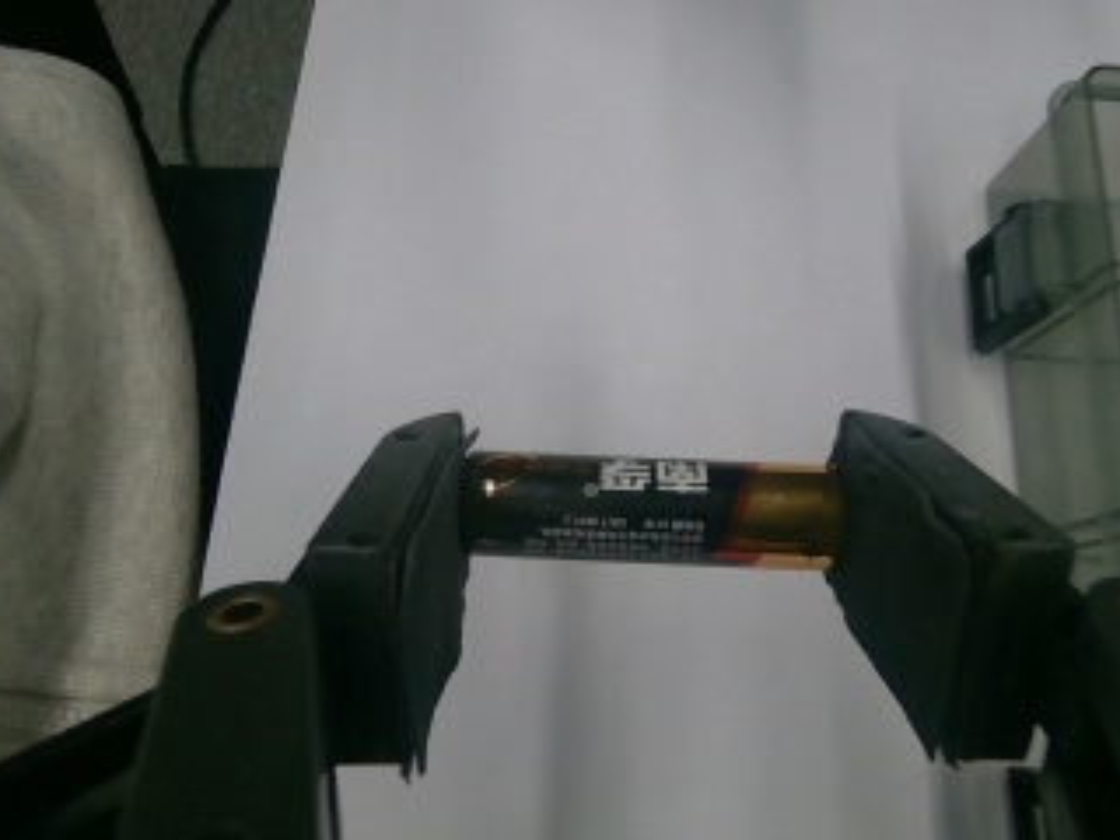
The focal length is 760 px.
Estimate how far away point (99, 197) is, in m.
0.225
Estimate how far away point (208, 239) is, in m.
0.294
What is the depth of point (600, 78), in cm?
20.3
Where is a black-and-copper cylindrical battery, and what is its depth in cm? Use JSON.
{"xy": [554, 505], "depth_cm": 8.5}
